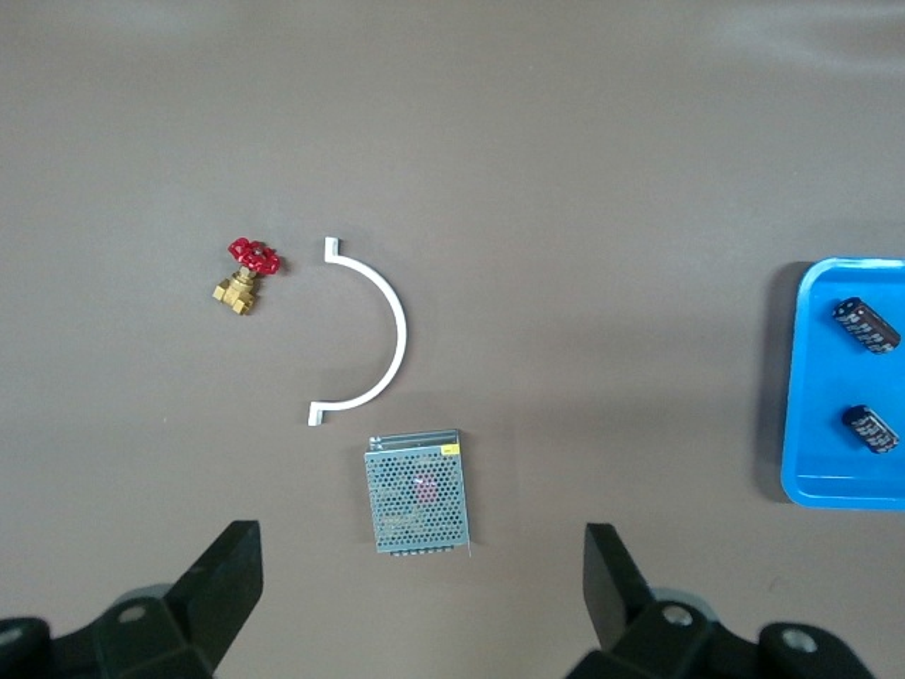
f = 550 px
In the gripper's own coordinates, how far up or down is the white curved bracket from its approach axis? up 130 mm
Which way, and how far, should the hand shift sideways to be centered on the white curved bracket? left 118 mm
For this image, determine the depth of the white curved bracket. 558 mm
